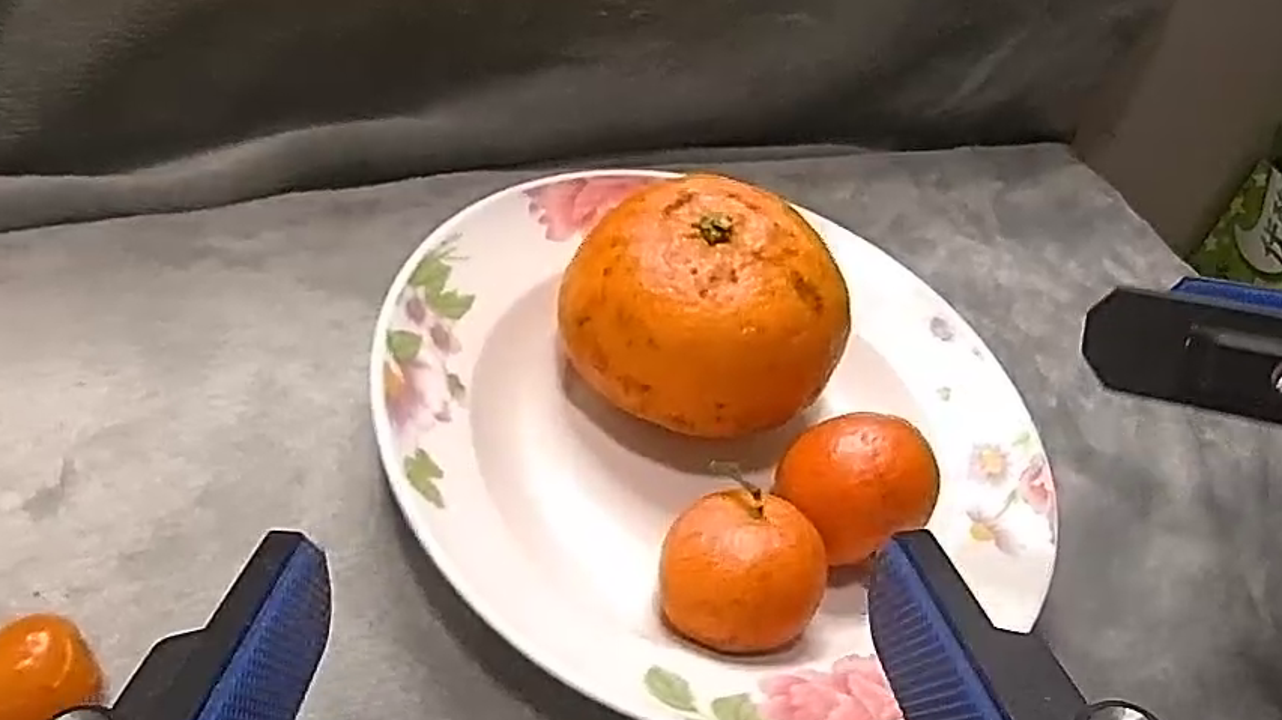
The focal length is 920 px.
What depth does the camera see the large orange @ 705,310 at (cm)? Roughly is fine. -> 21 cm or so.
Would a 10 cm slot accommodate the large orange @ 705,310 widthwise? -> yes
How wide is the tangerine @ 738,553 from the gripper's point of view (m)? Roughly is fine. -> Probably around 0.04 m.
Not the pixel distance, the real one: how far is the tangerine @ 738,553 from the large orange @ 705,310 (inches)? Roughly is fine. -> Looks like 2 in.
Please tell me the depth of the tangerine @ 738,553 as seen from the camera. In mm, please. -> Depth: 185 mm.
